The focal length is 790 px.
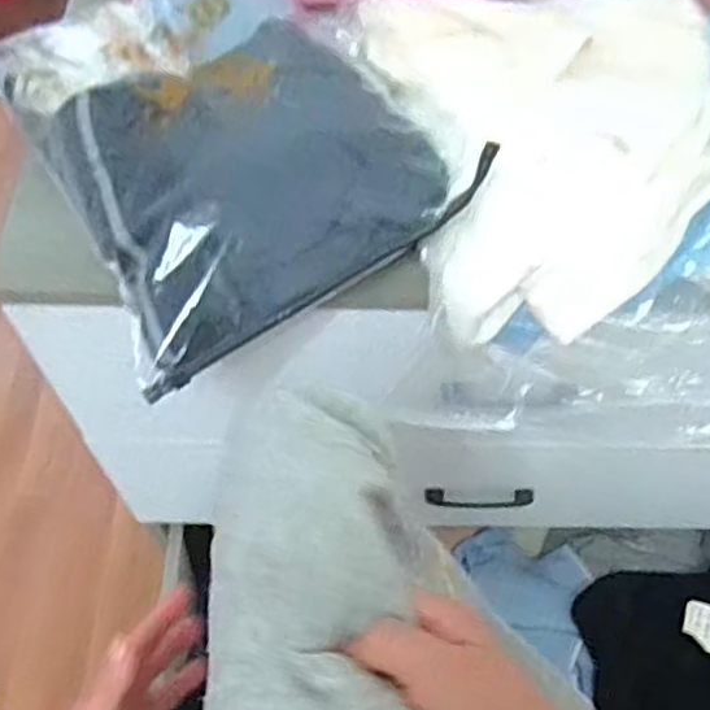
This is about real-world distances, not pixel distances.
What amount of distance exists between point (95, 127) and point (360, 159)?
17.3cm

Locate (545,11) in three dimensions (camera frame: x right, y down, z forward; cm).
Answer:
(14.0, -24.0, 62.3)

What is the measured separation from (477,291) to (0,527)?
1223 millimetres

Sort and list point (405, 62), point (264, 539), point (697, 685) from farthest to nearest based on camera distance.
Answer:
1. point (697, 685)
2. point (405, 62)
3. point (264, 539)

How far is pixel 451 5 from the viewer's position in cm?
62.8

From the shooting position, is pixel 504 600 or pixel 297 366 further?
pixel 504 600

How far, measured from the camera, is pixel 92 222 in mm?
547

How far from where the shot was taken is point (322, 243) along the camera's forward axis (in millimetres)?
543

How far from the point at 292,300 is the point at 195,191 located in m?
0.09

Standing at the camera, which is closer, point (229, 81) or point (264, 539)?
point (264, 539)

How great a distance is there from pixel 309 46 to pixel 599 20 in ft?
0.69

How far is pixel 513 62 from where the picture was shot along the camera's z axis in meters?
0.61

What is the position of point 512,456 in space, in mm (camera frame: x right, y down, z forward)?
(163, 108, 801)

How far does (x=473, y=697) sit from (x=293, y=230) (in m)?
0.34

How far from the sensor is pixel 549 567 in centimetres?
96.0

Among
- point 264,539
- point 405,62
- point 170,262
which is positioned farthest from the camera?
point 405,62

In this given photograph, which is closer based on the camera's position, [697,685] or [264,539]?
[264,539]

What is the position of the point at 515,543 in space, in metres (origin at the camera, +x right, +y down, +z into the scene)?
(0.219, 0.258, 1.033)

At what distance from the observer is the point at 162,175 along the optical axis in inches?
21.14

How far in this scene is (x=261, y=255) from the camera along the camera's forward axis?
1.740ft

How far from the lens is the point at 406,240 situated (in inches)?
22.43

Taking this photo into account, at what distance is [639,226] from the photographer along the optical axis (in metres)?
0.56

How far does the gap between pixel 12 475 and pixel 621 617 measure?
115.2cm
